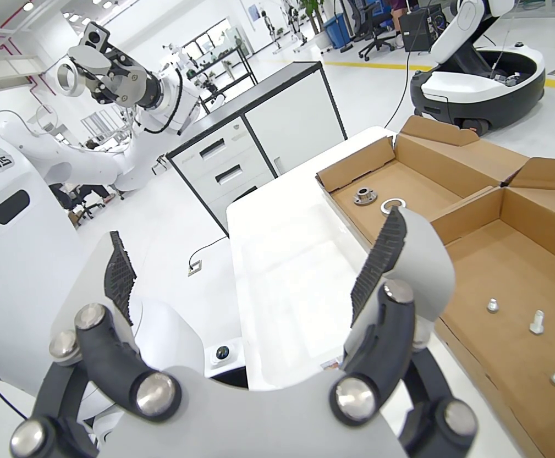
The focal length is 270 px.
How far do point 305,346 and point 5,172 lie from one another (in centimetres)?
50.1

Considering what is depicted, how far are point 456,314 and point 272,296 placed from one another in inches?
12.77

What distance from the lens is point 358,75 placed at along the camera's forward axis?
358.9cm

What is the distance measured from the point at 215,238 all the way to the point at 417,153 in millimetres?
1986

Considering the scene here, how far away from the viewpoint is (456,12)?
1462 mm

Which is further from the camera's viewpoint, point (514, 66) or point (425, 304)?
point (514, 66)

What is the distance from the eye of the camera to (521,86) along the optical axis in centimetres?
138.7

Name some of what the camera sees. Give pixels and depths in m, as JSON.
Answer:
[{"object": "dark cabinet", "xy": [262, 117], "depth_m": 1.060}]

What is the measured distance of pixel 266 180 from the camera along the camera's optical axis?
1217 mm

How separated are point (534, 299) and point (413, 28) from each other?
12.741ft

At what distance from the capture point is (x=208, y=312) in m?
1.718

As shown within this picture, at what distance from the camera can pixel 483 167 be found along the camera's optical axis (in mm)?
483

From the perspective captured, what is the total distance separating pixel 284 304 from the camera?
0.532m

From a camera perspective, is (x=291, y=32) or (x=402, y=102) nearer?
(x=402, y=102)

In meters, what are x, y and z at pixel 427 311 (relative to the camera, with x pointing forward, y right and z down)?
(0.081, 0.044, 0.025)

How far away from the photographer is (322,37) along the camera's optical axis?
16.414 feet

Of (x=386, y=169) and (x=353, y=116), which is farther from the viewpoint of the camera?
(x=353, y=116)

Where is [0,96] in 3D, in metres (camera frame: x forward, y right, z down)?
(4.896, -6.000, -2.865)
